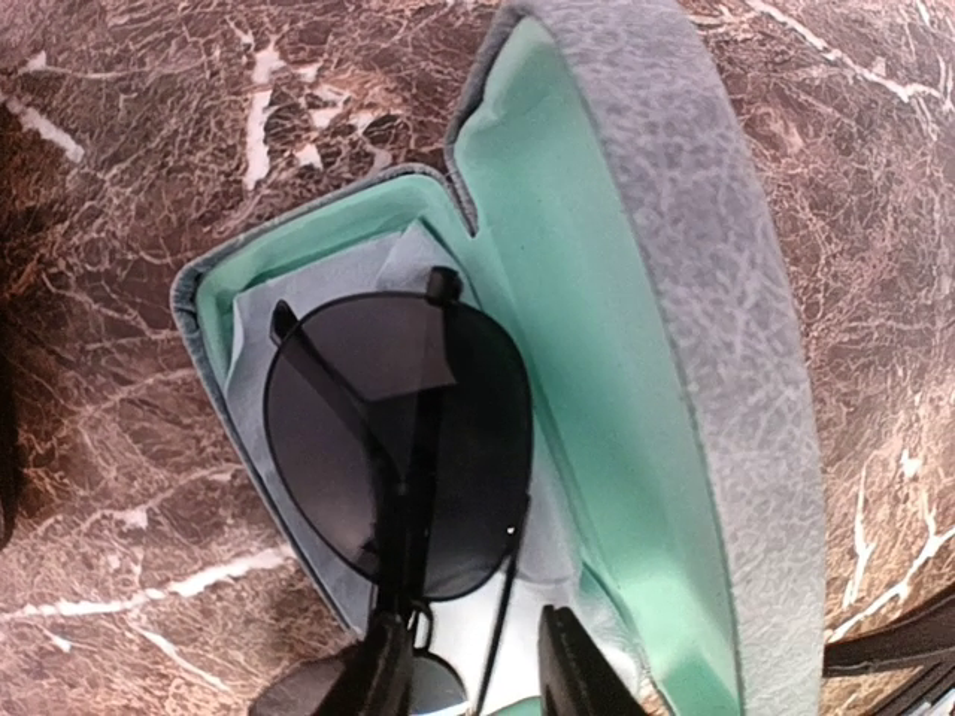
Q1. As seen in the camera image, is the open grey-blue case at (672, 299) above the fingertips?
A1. Yes.

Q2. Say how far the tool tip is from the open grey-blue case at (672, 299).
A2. About 0.080m straight-line.

